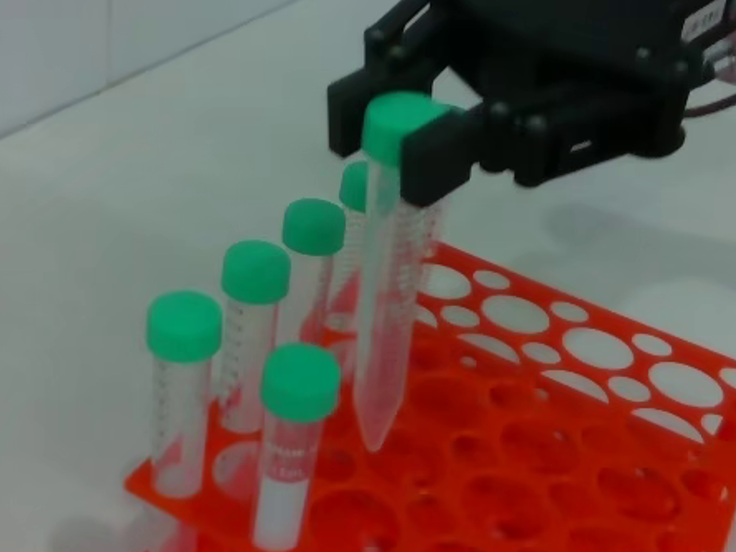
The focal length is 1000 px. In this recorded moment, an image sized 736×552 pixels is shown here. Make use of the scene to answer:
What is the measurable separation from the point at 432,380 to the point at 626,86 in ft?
0.466

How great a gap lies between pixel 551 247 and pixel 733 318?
10.5 centimetres

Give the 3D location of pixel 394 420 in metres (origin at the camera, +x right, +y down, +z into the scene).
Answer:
(0.009, 0.050, 0.347)

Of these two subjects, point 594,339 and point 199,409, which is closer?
point 199,409

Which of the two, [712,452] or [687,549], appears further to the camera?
[712,452]

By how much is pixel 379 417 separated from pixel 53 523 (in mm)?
125

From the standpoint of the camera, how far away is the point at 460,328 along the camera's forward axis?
419 millimetres

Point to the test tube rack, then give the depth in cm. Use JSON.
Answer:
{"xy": [525, 526], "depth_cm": 32.8}

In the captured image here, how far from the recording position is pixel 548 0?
0.297 m

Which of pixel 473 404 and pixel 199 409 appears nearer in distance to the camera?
pixel 199 409

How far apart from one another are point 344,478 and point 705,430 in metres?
0.139

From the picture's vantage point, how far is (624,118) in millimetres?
282

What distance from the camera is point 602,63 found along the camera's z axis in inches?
11.00

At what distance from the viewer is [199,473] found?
30.5cm

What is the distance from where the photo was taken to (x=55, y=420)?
0.396 m

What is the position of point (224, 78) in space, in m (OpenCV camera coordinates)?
(-0.100, -0.138, 0.707)

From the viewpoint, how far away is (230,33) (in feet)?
2.553

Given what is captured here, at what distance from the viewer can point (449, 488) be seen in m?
0.323
